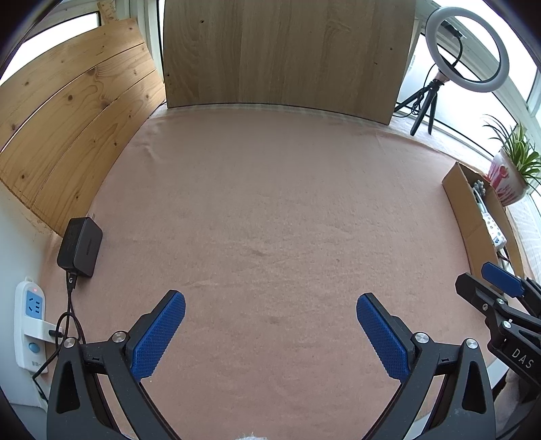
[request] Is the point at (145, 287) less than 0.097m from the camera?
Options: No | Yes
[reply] No
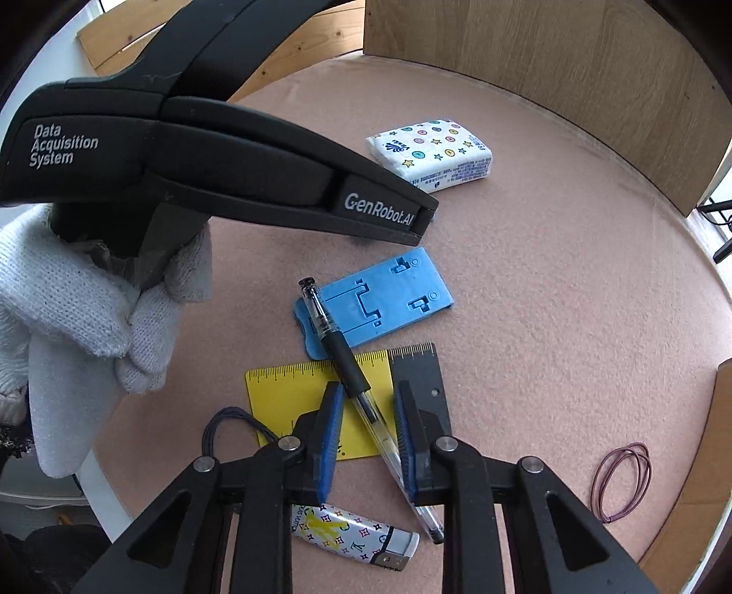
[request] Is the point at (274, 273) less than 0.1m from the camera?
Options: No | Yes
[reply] No
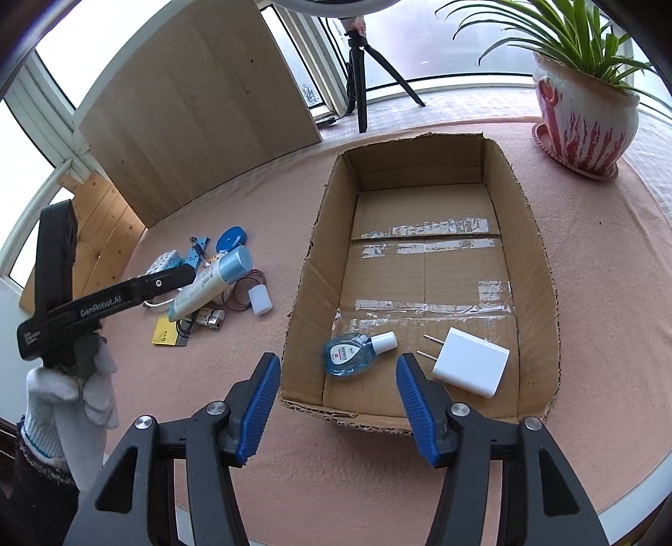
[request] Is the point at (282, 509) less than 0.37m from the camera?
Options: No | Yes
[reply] Yes
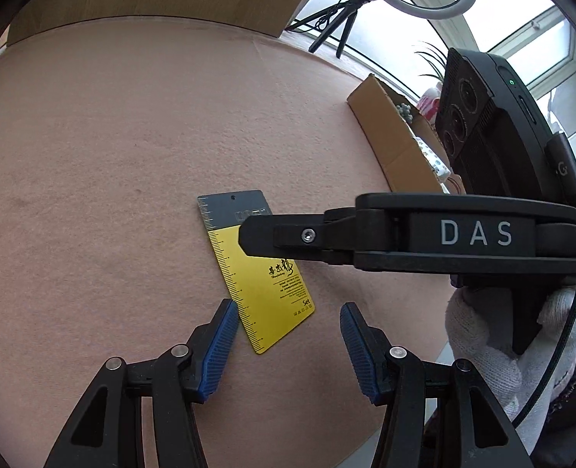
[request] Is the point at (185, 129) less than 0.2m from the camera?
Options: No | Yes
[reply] Yes
